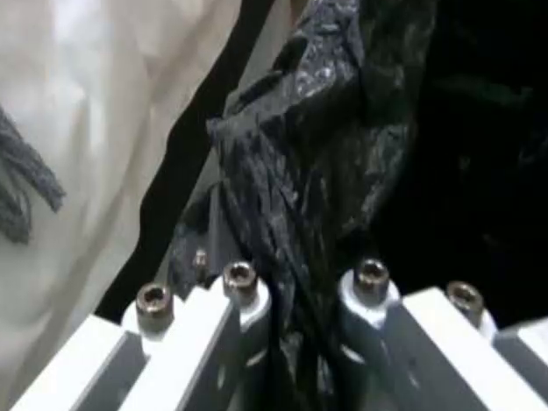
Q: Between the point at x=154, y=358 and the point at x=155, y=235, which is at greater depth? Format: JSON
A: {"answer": "point at x=155, y=235"}
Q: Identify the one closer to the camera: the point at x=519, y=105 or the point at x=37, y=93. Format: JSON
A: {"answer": "point at x=519, y=105"}
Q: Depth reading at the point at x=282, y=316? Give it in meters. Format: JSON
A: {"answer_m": 0.105}
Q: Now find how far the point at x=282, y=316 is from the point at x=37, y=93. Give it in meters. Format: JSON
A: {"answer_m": 0.214}
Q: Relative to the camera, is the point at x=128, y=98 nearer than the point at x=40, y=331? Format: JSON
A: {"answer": false}
